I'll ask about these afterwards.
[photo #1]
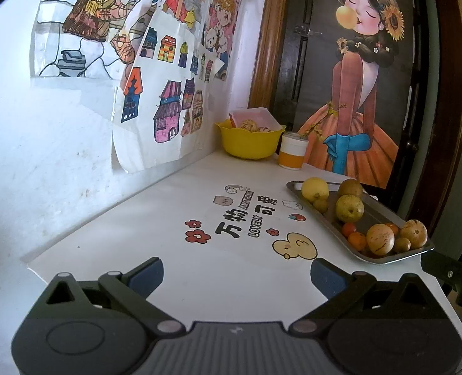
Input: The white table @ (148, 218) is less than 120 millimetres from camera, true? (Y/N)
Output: N.
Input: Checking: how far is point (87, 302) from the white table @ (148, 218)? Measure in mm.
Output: 236
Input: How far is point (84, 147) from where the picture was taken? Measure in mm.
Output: 229
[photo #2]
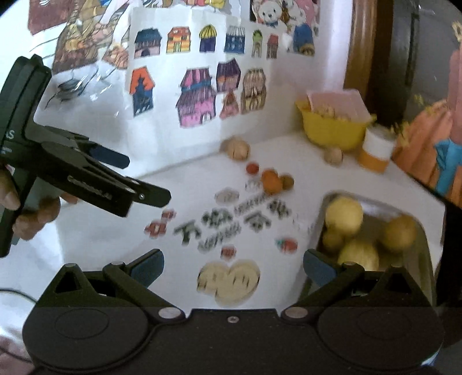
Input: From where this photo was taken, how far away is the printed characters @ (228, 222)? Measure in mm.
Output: 305
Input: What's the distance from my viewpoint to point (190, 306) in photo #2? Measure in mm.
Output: 205
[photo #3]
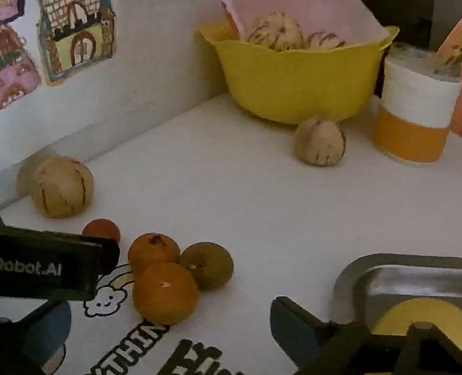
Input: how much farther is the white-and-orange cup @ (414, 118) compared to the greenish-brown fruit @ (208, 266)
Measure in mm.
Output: 128
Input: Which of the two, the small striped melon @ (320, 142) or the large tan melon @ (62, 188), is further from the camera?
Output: small striped melon
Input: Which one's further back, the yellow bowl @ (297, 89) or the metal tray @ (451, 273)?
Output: yellow bowl
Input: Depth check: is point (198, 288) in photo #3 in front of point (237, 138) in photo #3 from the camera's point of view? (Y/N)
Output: Y.
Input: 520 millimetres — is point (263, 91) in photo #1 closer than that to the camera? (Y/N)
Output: N.
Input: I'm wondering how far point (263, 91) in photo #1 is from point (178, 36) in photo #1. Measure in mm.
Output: 478
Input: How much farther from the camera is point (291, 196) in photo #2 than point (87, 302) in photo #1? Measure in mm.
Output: 296
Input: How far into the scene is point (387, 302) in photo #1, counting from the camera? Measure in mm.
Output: 60
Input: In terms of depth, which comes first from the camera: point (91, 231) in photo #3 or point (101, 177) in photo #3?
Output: point (91, 231) in photo #3
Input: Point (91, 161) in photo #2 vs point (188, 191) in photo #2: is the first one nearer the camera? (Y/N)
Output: Y.
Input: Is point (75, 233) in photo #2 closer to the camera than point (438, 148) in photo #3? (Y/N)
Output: Y.
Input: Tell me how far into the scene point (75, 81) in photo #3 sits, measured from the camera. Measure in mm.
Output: 270
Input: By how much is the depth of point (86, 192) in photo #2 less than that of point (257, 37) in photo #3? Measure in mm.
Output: 183
